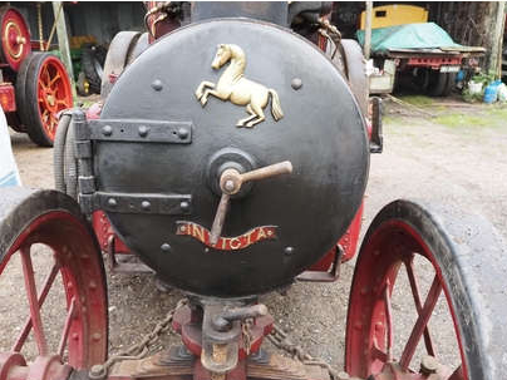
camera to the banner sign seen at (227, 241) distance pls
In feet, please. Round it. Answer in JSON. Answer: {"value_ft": 7}
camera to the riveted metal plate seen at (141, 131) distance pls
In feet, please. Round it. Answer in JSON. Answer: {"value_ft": 6}
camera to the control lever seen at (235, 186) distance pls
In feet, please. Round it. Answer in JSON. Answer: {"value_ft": 6}
